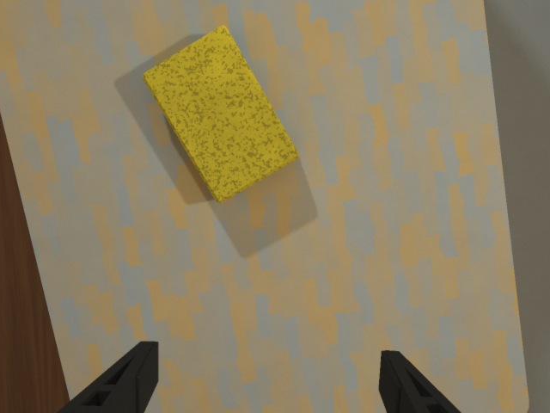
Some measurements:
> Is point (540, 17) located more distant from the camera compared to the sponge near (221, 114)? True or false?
True
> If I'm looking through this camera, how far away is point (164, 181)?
Around 15 in
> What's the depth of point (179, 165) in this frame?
Around 14 in
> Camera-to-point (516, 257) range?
Around 49 in
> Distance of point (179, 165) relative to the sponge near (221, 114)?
Around 2 in
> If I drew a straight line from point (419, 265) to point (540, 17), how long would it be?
Around 41 in
